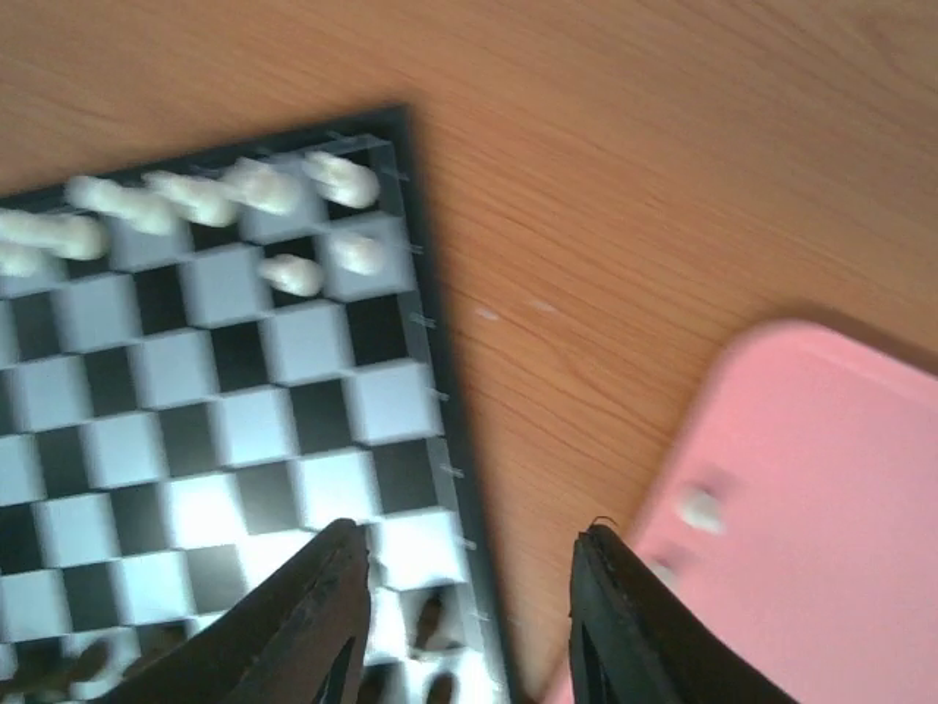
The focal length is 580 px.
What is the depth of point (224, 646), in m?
0.055
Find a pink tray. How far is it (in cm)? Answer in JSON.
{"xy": [812, 429], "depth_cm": 24.3}
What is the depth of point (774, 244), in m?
0.244
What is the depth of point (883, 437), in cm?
24.0
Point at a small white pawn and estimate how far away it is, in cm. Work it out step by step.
Pixel: (346, 184)
Edge pixels: (306, 169), (378, 193)
Apparent size = √((378 - 306)² + (193 - 169)²) = 76 px
True size ≈ 3.3 cm
Distance = focal length · true size / apparent size = 580 · 3.3 / 76 = 25.2 cm
